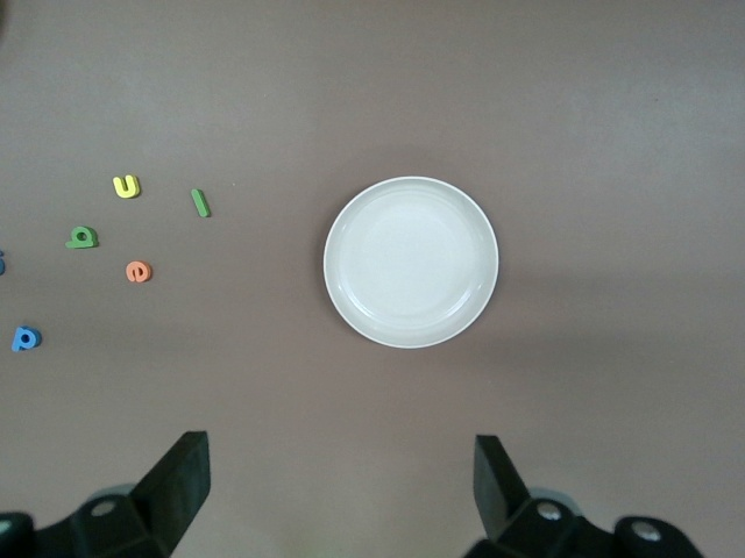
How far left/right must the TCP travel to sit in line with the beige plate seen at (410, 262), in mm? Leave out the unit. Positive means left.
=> -55
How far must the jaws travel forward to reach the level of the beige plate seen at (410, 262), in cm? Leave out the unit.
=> 37
